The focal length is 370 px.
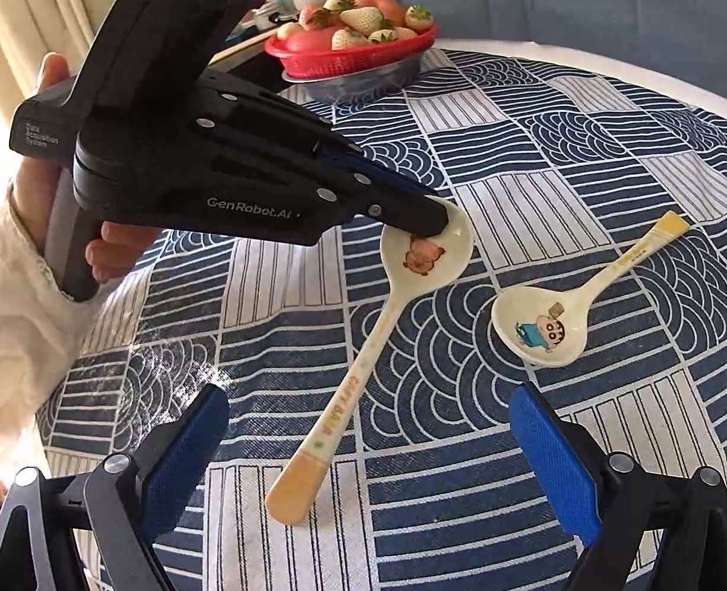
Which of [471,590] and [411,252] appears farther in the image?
[411,252]

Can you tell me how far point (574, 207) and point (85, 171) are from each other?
22.9cm

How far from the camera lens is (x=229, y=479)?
138 millimetres

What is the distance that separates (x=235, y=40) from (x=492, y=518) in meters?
0.724

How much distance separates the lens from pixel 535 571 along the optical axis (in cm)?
8.9

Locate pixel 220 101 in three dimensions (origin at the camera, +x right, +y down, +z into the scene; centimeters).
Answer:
(-5.8, -7.8, 12.5)

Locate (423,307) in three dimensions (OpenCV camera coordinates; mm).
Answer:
(28, 6, 170)

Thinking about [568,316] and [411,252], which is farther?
[411,252]

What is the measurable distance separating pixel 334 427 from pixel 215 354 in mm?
82

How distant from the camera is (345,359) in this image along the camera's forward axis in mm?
163

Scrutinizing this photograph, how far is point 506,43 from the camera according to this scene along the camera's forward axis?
0.395 m

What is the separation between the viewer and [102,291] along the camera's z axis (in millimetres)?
165

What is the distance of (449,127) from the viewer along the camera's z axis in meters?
0.266

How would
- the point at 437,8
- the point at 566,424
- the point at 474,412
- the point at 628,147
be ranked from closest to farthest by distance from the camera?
the point at 566,424 < the point at 474,412 < the point at 628,147 < the point at 437,8

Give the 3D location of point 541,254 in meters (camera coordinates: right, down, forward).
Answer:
(0.091, -0.020, 0.171)

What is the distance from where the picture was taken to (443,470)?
12.3cm

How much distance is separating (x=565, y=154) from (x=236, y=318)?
242mm

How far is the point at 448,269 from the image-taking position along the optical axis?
0.164m

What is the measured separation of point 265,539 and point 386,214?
14.1cm

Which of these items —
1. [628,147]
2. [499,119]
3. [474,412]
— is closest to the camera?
[474,412]

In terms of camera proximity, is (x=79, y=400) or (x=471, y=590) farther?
(x=79, y=400)

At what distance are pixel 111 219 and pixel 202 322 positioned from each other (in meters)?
0.121

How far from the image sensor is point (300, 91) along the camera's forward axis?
1.298ft
